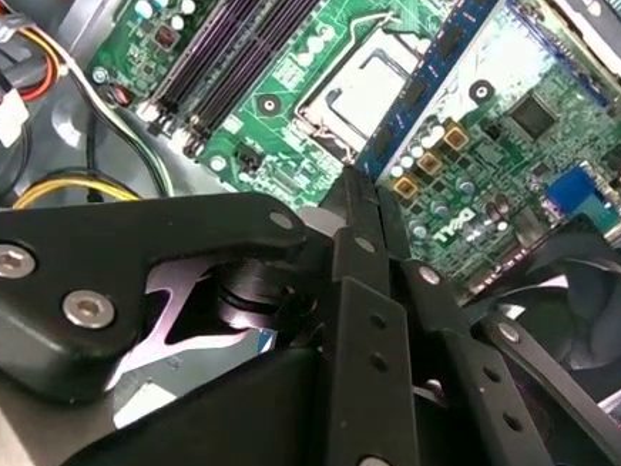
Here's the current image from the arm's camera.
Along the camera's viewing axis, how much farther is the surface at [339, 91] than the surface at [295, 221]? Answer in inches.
6.3
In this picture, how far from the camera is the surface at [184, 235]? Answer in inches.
3.8
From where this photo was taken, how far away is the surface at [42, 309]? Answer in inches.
2.7
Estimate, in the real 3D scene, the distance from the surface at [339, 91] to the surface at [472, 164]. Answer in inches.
3.2
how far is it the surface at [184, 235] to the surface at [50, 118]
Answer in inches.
9.8
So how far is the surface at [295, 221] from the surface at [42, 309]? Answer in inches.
2.3
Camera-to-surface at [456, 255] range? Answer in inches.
12.9
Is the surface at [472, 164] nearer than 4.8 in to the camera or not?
no
